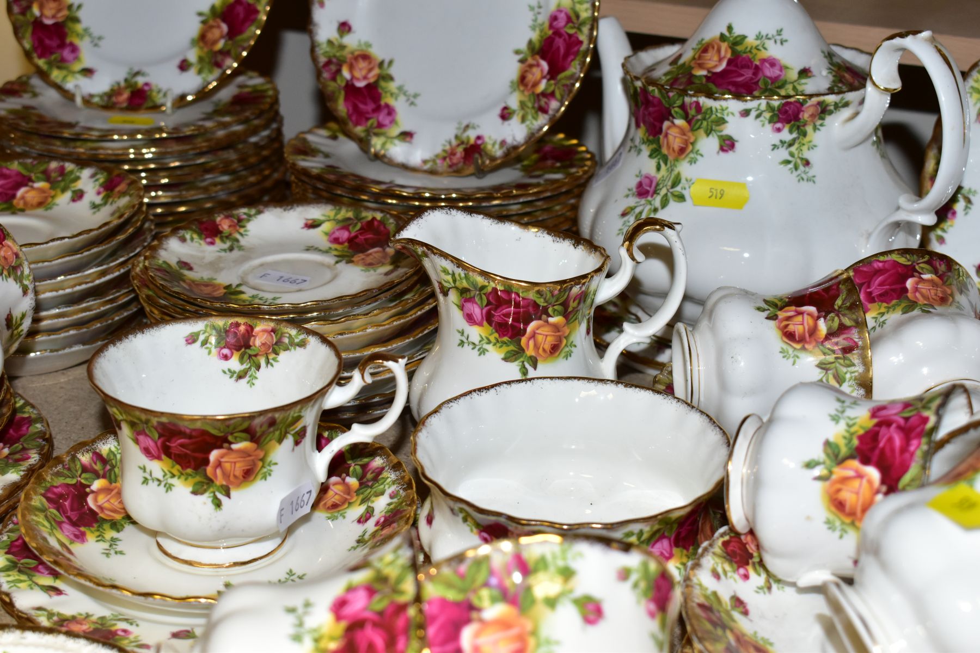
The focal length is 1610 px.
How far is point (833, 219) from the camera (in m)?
0.643
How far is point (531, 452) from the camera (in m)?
0.595
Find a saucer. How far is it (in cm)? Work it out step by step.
Location: (171, 583)
Edge pixels: (24, 533), (411, 518)
Size in the image = sqrt((411 - 24)^2 + (533 - 518)^2) = 387 px
True size ≈ 14.0 cm
Distance from the camera = focal length * true size / size in the image = 1610 * 14.0 / 387 = 58.2 cm
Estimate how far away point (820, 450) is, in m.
0.506
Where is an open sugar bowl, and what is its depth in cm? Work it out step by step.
Location: (568, 465)
Edge pixels: (417, 465), (723, 465)
Size in the image = 723 - 417 = 306 px
True size ≈ 11.0 cm
Distance from the camera = focal length * true size / size in the image = 1610 * 11.0 / 306 = 57.9 cm
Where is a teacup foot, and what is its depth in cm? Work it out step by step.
Location: (220, 552)
Edge pixels: (161, 552), (279, 549)
Size in the image = sqrt((279 - 161)^2 + (552 - 549)^2) = 118 px
True size ≈ 4.2 cm
Distance from the camera = focal length * true size / size in the image = 1610 * 4.2 / 118 = 57.3 cm
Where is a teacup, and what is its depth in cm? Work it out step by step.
Location: (226, 430)
Edge pixels: (123, 474), (403, 359)
Size in the image = sqrt((403 - 123)^2 + (474 - 359)^2) = 303 px
True size ≈ 10.6 cm
Distance from the camera = focal length * true size / size in the image = 1610 * 10.6 / 303 = 56.3 cm
